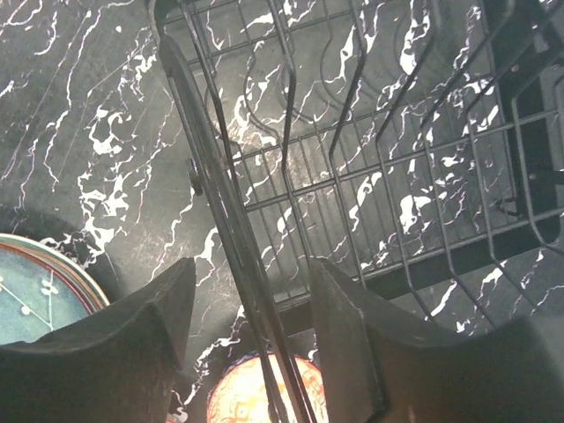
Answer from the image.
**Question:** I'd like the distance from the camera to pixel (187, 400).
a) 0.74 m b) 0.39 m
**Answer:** b

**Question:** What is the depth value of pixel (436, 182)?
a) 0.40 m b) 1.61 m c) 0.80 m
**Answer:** a

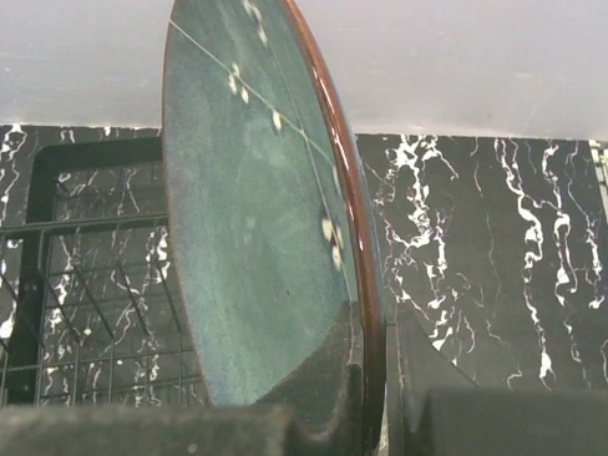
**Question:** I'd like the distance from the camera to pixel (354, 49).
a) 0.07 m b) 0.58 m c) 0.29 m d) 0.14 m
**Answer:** b

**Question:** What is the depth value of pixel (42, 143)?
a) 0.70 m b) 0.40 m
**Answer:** a

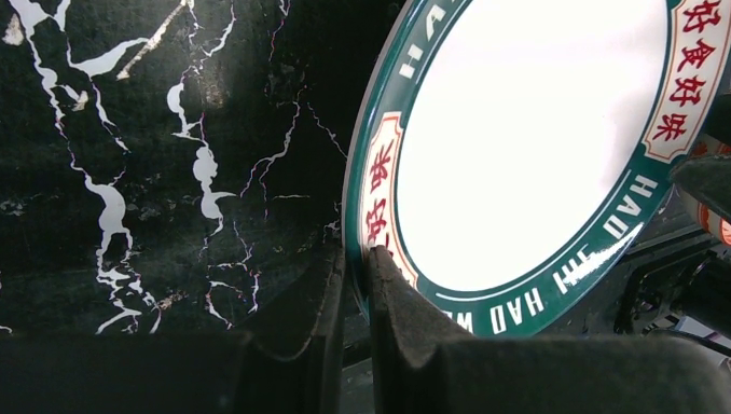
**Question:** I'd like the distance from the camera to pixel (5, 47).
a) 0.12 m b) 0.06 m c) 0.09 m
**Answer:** a

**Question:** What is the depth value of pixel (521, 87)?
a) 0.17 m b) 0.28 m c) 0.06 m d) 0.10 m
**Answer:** a

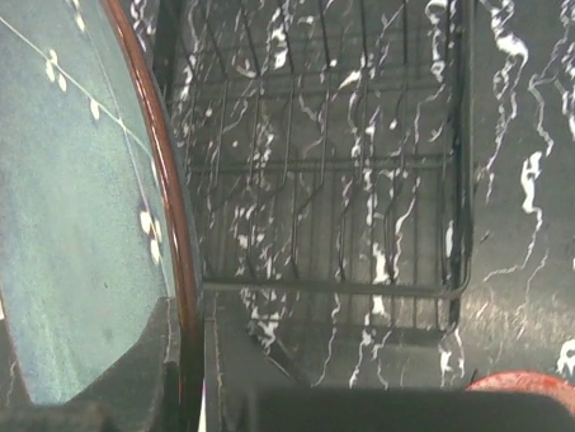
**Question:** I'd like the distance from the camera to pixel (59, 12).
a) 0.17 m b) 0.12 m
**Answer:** a

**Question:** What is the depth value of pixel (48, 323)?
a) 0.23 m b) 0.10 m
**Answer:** a

